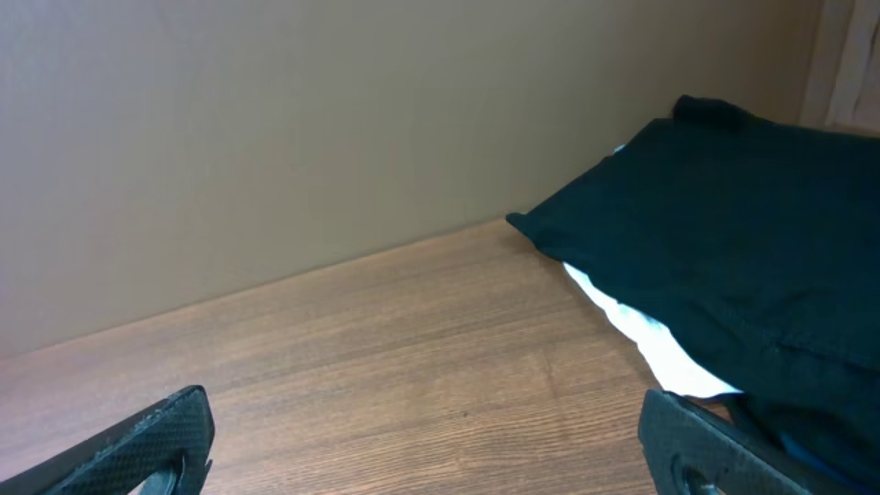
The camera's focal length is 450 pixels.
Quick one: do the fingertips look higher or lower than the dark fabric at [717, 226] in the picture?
lower
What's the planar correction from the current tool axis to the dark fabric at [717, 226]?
right: 242 millimeters, down: 73 millimeters
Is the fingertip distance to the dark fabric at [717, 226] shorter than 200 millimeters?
nope
